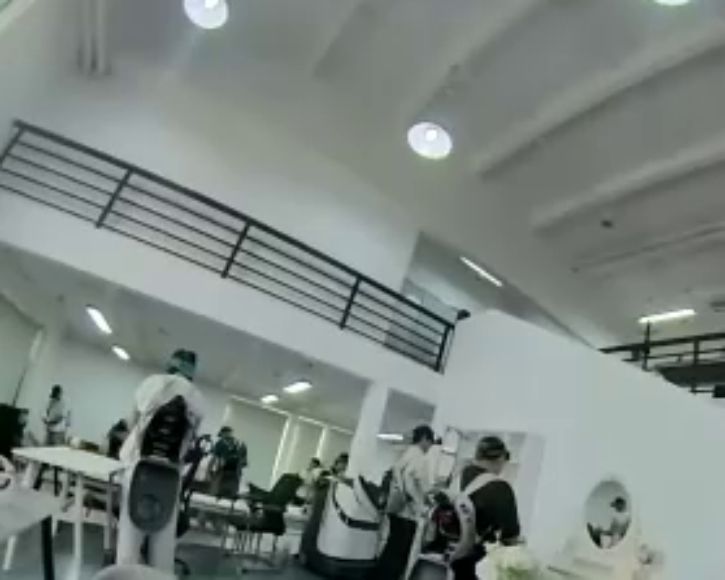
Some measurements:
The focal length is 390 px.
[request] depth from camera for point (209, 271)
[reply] 4.44 meters, roughly.
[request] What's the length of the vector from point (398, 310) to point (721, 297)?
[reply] 5.38 meters
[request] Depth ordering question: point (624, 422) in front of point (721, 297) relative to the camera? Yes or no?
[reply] Yes
